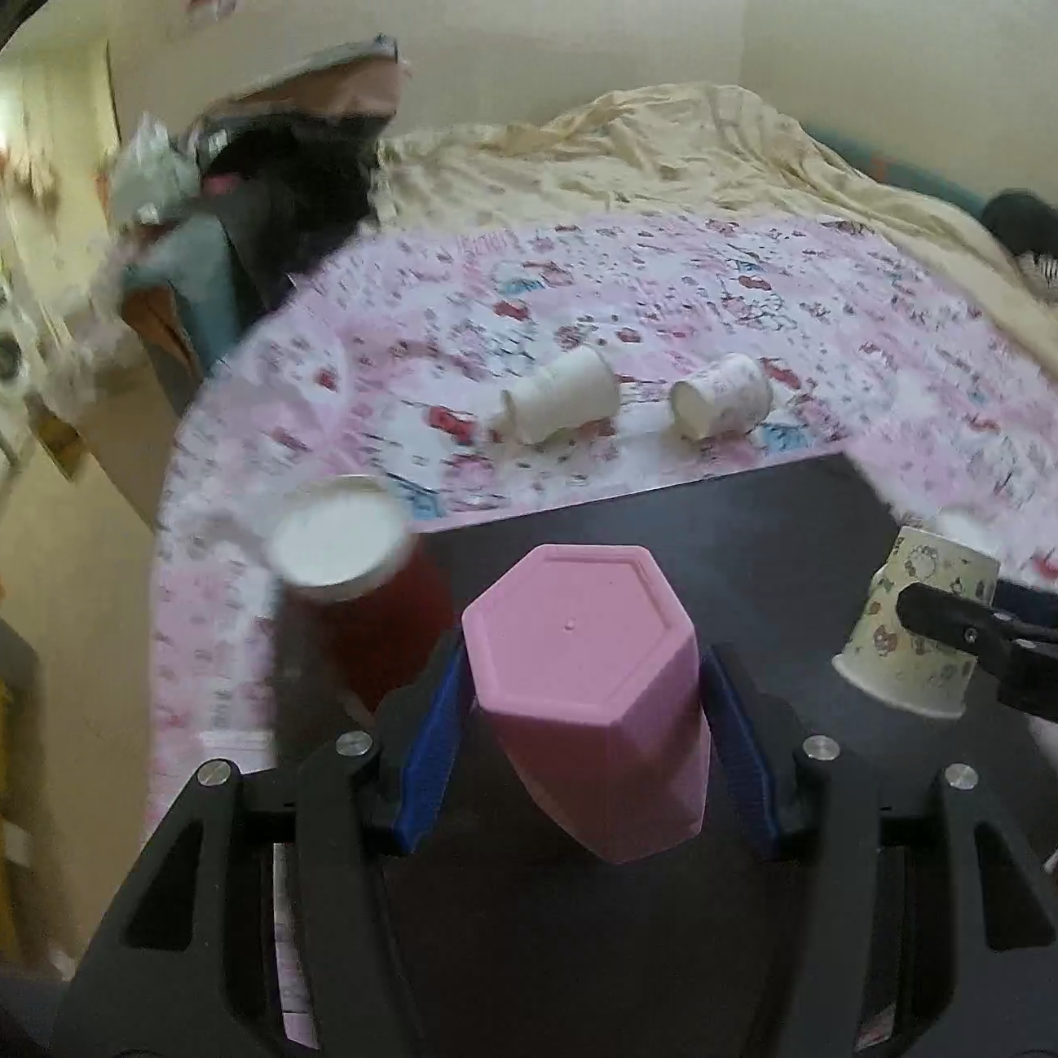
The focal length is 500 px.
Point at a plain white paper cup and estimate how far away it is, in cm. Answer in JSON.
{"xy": [576, 390], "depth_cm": 38.3}
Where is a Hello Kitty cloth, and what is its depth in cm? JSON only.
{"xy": [390, 353], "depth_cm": 47.9}
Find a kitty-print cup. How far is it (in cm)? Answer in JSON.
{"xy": [911, 673], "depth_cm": 16.9}
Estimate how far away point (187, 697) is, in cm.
25.8
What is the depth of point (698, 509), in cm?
37.3
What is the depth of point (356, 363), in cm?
47.2
